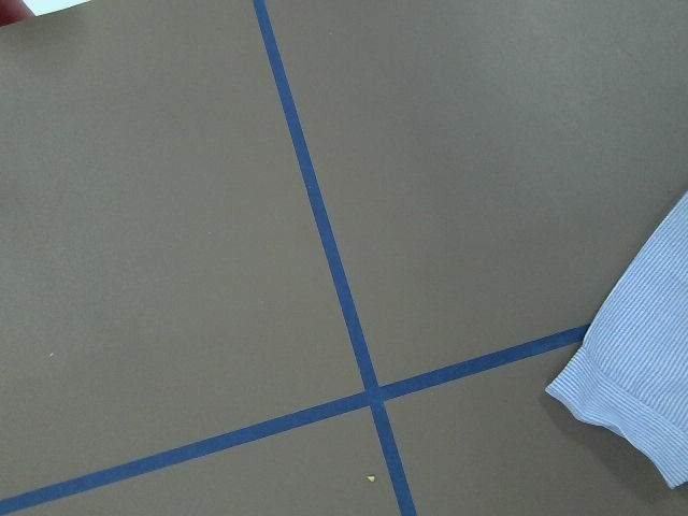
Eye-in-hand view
Report the depth value at pixel (567, 428). In inches, please. Answer in a sentence.
The estimated depth of pixel (567, 428) from the camera is 13.2 inches.
Could you work out the distance between pixel (550, 264) and pixel (192, 373) (inches)? Answer in a sentence.
Pixel (550, 264) and pixel (192, 373) sit about 10.6 inches from each other.
What depth does the camera see pixel (335, 471) at (inches)? Answer in a sentence.
Pixel (335, 471) appears at a camera distance of 13.2 inches.
Report the depth value at pixel (550, 264). In inches, please. Answer in a sentence.
Pixel (550, 264) appears at a camera distance of 14.4 inches.
Measure pixel (200, 215) to pixel (180, 159), straight line. In inches, please. Tell me briefly.
Straight-line distance, pixel (200, 215) to pixel (180, 159): 2.1 inches.
From the camera, how far is pixel (200, 215) (inches)? Answer in a sentence.
The distance from the camera to pixel (200, 215) is 15.3 inches.
How far into the scene is pixel (180, 159), counting from the camera (inches)? Answer in a sentence.
Measured from the camera, pixel (180, 159) is 15.8 inches away.
What's the depth of pixel (192, 373) in this frame (inches)? Answer in a sentence.
The camera sees pixel (192, 373) at a depth of 14.0 inches.
